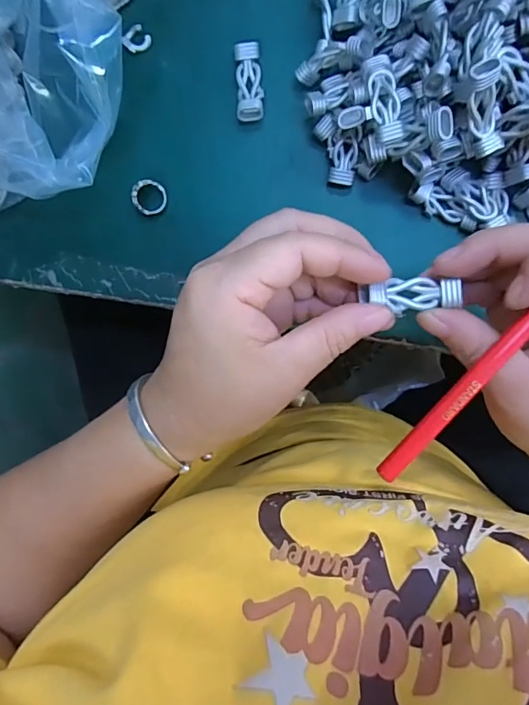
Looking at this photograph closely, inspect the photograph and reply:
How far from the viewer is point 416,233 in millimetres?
288

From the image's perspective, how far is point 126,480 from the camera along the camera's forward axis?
0.679ft

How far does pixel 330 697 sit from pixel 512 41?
0.290 meters

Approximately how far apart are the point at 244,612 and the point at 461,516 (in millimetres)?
108

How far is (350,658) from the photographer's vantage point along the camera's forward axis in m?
0.154

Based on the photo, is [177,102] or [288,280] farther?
[177,102]

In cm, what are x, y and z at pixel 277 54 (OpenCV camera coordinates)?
(0.8, -18.1, 28.3)

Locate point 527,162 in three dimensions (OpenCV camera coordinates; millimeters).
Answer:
(144, -104, 255)

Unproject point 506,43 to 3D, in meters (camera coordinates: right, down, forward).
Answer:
(0.119, -0.152, 0.230)

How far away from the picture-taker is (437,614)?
16.8 centimetres

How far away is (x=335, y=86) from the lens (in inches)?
10.64

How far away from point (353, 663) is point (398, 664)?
15mm

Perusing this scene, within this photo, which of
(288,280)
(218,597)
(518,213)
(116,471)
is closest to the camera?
(218,597)

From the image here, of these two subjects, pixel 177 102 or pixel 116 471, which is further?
pixel 177 102

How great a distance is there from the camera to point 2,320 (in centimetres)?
97.6

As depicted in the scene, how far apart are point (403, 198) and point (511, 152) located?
6.1 cm

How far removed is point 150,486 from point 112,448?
2.4cm

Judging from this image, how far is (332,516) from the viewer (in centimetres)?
19.8

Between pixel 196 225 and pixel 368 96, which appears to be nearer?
pixel 368 96

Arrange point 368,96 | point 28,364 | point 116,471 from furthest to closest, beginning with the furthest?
point 28,364 → point 368,96 → point 116,471

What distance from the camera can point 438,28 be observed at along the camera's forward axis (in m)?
0.239

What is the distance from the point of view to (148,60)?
0.944 feet

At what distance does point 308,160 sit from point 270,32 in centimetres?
8.1
